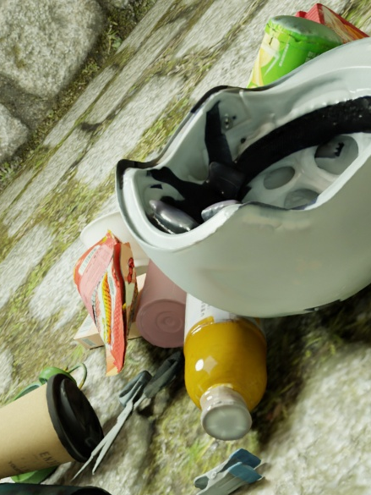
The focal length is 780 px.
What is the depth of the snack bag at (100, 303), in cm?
80.2
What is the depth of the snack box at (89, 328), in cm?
94.3
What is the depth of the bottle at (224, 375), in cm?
64.0
